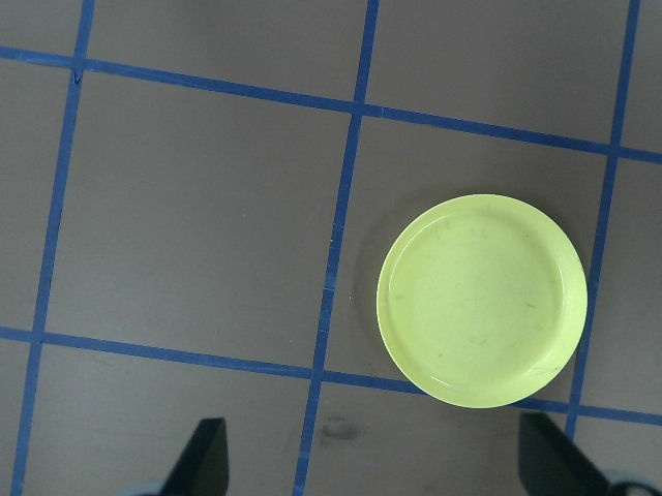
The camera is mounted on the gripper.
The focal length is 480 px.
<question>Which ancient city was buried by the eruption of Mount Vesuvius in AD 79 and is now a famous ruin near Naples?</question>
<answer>Pompeii</answer>
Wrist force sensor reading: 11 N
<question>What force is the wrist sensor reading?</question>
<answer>The wrist force sensor reads 11 N.</answer>
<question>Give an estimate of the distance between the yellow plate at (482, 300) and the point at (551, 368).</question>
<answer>8.4cm</answer>
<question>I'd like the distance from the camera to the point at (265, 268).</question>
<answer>41.8cm</answer>
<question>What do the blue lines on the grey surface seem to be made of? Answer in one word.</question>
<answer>Tape</answer>
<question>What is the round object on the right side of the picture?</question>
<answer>It is a plate.</answer>
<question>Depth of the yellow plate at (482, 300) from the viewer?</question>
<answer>42.5cm</answer>
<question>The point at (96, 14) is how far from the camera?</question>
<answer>40.4cm</answer>
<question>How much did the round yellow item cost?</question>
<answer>I can't tell its price from a photo.</answer>
